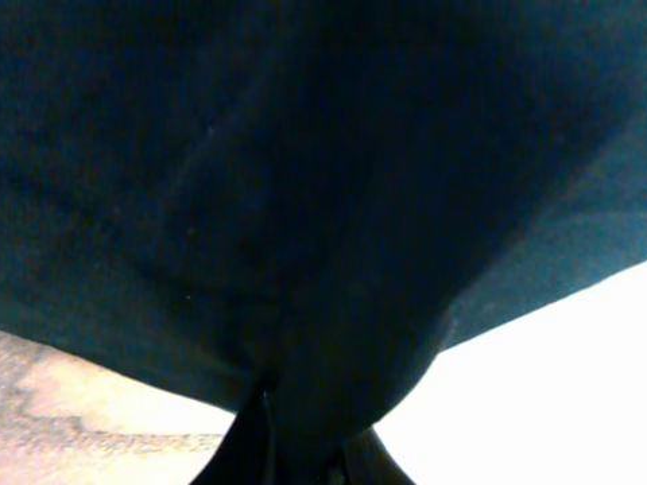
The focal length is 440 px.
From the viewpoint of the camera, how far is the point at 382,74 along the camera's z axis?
7.2 centimetres

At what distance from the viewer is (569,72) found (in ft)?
0.238

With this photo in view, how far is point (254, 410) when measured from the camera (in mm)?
75

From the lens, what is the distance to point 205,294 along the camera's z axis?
0.292ft

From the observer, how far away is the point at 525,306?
0.093 metres

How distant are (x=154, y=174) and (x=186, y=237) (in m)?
0.014

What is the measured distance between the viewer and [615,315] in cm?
9.6

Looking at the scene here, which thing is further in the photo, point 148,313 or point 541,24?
point 148,313

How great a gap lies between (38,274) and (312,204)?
5.5 cm

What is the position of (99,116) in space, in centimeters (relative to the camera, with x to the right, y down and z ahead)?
(-3.7, -2.1, 7.0)

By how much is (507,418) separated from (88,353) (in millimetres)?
100

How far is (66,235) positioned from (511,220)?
0.276 ft

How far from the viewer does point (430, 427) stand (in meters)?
0.109

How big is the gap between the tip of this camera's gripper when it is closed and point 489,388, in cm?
4.5

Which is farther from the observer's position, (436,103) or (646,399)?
(646,399)

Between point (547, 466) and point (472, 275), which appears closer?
point (472, 275)

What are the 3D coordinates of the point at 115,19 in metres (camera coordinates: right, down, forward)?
(-0.031, -0.033, 0.063)

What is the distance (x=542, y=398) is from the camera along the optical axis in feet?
0.347

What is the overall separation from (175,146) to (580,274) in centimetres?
8.2

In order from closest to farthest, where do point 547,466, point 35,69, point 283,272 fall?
1. point 35,69
2. point 283,272
3. point 547,466

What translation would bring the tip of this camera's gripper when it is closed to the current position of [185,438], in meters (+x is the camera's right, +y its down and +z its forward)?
(-0.028, 0.014, 0.010)

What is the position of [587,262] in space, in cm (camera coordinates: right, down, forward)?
(5.2, 0.4, 8.9)

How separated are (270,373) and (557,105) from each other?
74mm

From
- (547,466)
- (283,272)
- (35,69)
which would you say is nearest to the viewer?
(35,69)

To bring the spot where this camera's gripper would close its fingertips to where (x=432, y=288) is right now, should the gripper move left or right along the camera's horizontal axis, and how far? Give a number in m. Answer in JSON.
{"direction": "right", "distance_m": 0.027}

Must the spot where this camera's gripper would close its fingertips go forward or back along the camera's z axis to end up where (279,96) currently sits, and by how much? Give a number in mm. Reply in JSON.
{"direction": "back", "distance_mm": 23}

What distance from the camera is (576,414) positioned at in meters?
0.109
